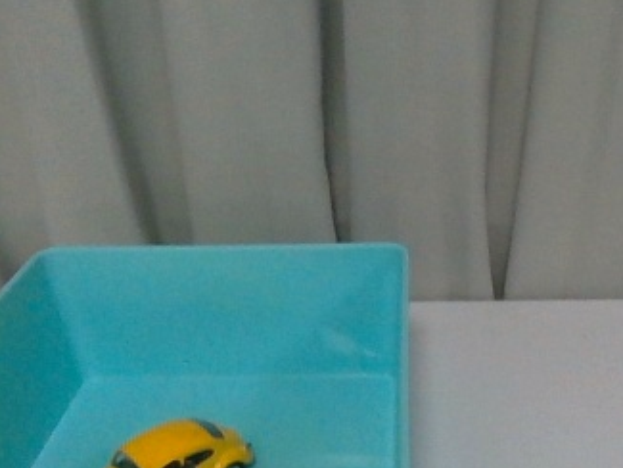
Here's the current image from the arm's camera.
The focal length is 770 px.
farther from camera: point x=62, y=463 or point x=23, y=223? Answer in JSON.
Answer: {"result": "point x=23, y=223"}
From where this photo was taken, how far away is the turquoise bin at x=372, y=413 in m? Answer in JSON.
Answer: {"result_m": 0.489}
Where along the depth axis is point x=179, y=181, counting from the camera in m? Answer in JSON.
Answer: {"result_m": 0.536}
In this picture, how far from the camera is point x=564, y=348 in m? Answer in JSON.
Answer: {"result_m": 0.553}
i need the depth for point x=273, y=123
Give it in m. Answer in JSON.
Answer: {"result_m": 0.494}
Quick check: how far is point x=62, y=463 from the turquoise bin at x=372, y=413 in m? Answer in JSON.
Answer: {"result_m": 0.190}
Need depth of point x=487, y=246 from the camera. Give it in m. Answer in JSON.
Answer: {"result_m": 0.525}
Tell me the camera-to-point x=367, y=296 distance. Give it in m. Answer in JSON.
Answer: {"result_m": 0.494}
